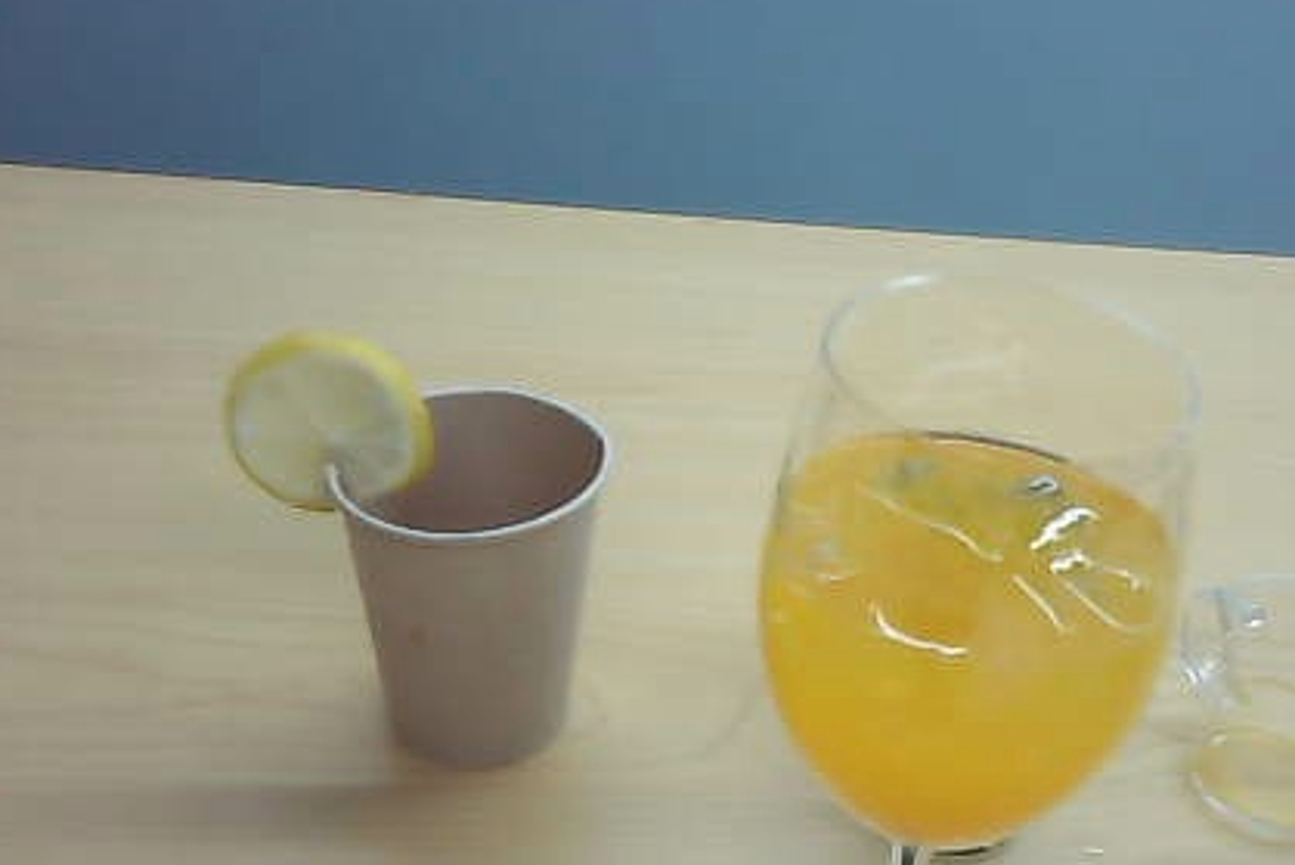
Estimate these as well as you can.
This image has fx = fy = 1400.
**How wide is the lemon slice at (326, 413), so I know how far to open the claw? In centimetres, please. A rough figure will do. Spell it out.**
five centimetres

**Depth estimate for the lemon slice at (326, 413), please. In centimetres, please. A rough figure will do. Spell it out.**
thirty-eight centimetres

